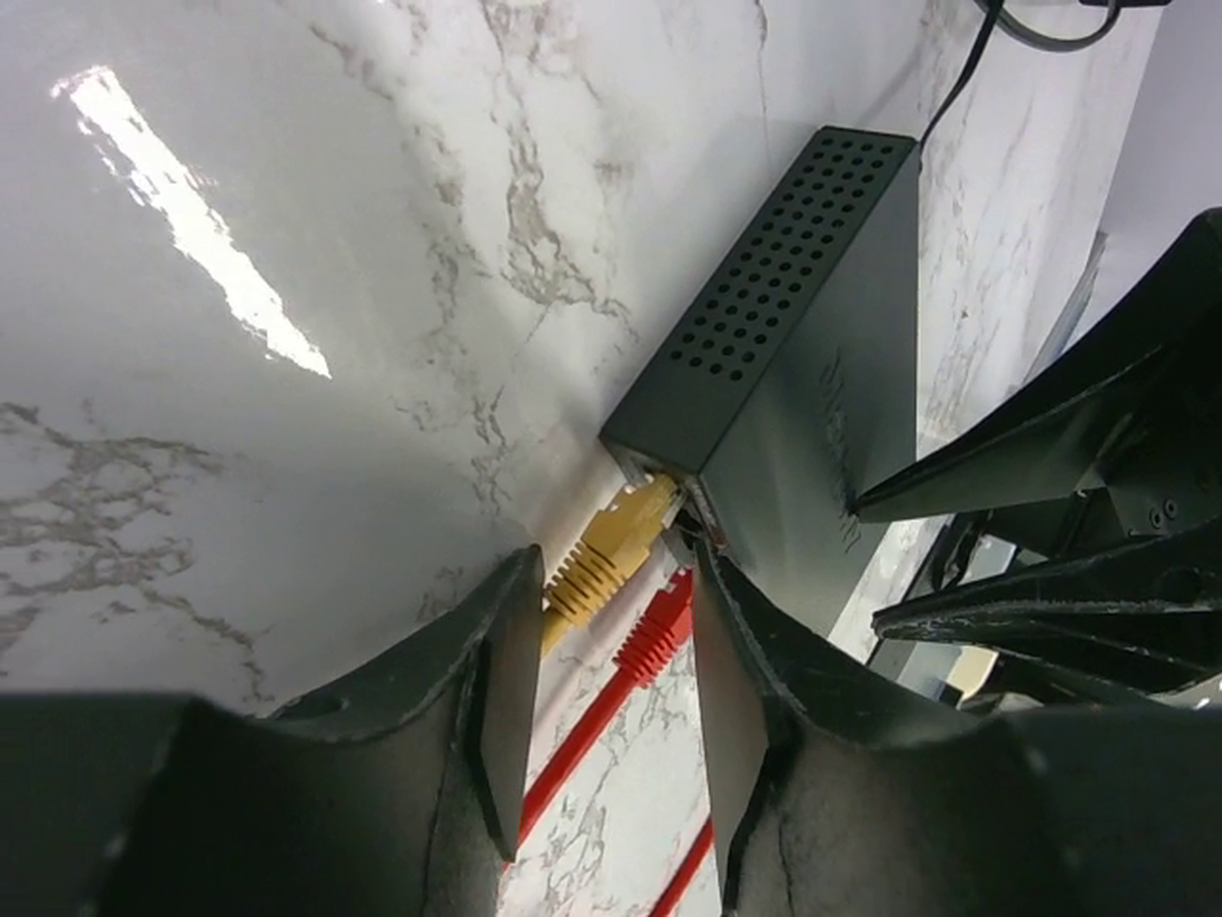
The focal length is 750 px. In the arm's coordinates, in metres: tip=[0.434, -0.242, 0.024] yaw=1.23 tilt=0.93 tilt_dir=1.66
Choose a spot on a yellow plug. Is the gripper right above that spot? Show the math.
Yellow plug: pixel (621, 533)
Spot straight below the gripper: (613, 555)
Gap right in the picture ≈ 0.002 m
Gap up in the picture ≈ 0.004 m
Picture right, in the arm's axes = (cos(yaw), sin(yaw)) = (cos(1.23), sin(1.23)) = (0.334, 0.942)
Picture up, in the arm's axes = (-sin(yaw), cos(yaw)) = (-0.942, 0.334)
Move = gap right × picture right + gap up × picture up = 0.002 × (0.334, 0.942) + 0.004 × (-0.942, 0.334) = (-0.003, 0.003) m
Target = tip + move = (0.434, -0.242) + (-0.003, 0.003) = (0.431, -0.239) m
Length of the move = √((-0.003)² + 0.003²) = 0.004 m
Lined up (within 0.02 m)? 0.004 < 0.02, so yes
